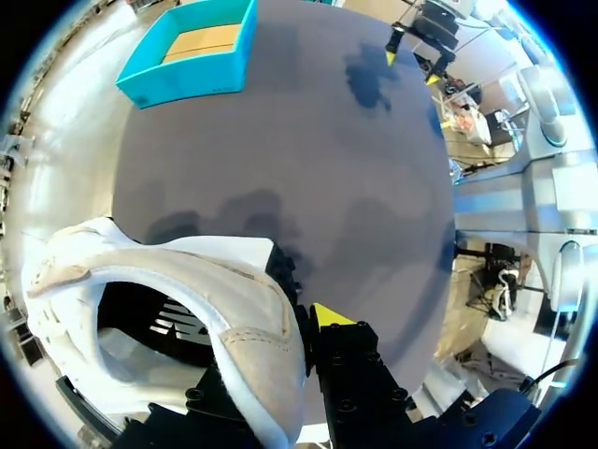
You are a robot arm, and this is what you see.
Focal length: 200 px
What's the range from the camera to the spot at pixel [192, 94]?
Close to 347 mm.
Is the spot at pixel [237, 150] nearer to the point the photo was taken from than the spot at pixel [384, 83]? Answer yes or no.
Yes.
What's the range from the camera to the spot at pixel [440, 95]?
Around 1438 mm.
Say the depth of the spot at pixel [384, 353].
Estimated at 448 mm.
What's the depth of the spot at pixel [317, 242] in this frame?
The spot at pixel [317, 242] sits about 412 mm away.
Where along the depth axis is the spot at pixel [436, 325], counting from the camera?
The camera is 482 mm from the spot at pixel [436, 325].
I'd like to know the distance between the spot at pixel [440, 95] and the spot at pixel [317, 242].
Looks like 2482 mm.
